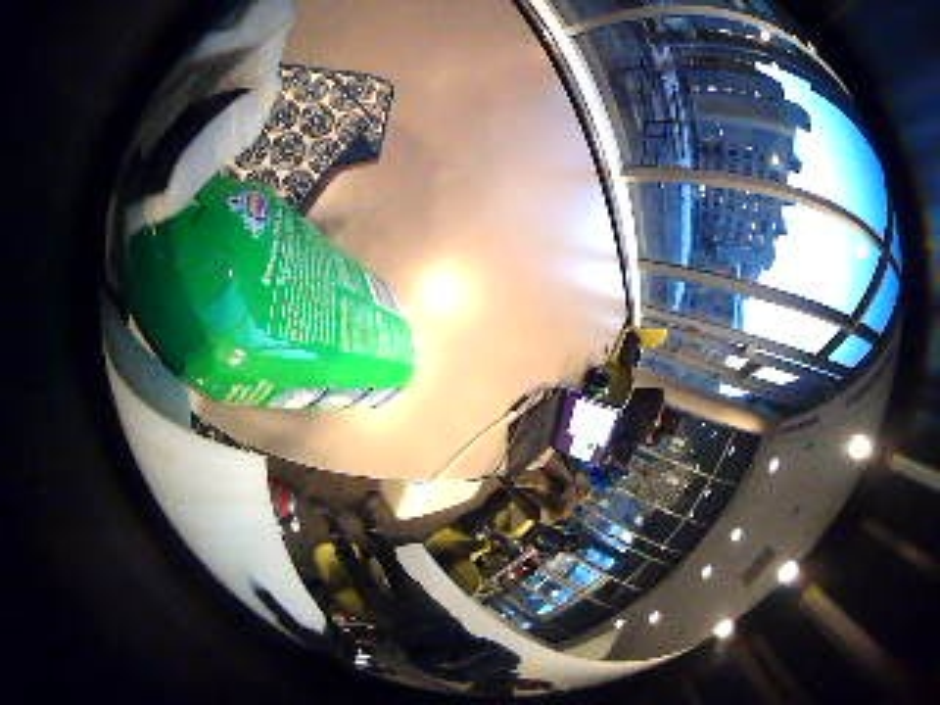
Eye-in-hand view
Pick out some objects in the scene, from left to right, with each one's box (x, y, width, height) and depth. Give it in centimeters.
1. computer monitor: [552, 391, 68, 73], 68.1 cm
2. yellow chair: [637, 326, 33, 24], 207.0 cm

